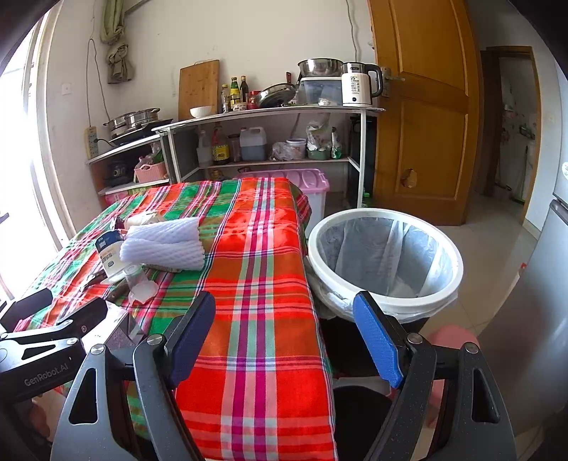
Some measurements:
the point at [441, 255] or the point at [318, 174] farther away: The point at [318, 174]
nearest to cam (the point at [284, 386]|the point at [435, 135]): The point at [284, 386]
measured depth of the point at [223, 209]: 43.1 cm
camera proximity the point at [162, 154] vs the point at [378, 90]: The point at [378, 90]
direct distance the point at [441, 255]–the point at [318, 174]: 101.8 cm
